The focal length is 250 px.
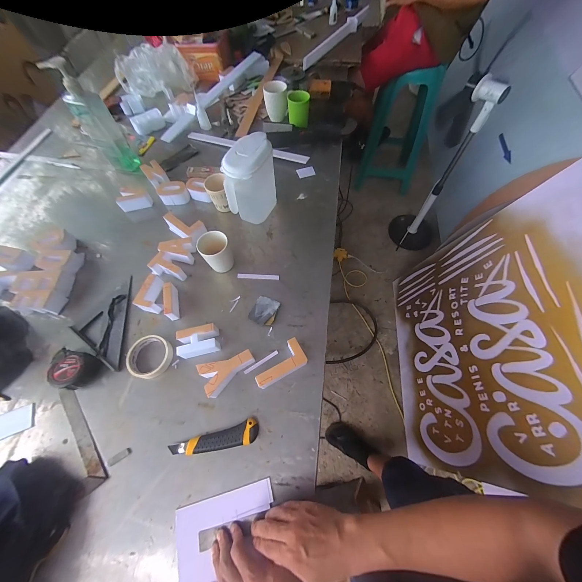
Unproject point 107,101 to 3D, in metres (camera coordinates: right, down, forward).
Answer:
(-0.767, -0.791, 1.028)

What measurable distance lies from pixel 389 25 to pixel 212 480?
2031mm

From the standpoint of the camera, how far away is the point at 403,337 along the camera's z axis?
124.9 centimetres

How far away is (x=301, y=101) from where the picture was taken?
0.838 m

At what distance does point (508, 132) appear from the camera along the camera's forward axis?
4.145 feet

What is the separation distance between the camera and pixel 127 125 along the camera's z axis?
1013mm

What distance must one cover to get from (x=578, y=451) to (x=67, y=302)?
1.325 meters

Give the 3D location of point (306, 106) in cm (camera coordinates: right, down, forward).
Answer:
(5.4, -64.5, 85.9)

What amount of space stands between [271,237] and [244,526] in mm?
618

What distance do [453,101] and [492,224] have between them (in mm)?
532

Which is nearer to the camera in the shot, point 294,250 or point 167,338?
point 167,338

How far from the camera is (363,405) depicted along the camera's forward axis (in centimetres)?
117.8

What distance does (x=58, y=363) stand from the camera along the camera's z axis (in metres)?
0.522

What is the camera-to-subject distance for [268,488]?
44.4 cm

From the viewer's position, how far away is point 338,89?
3.068 ft

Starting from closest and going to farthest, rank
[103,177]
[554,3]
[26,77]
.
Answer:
1. [103,177]
2. [554,3]
3. [26,77]

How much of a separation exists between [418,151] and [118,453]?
1.967 meters

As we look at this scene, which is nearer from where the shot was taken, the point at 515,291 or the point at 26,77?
the point at 515,291

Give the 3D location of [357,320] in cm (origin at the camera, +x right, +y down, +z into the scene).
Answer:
(36.8, 16.1, 136.2)

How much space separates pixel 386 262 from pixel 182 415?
4.383 ft

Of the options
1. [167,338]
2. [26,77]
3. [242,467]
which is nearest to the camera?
[242,467]

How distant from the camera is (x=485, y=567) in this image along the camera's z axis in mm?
268

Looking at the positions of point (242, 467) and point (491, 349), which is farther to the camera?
point (491, 349)
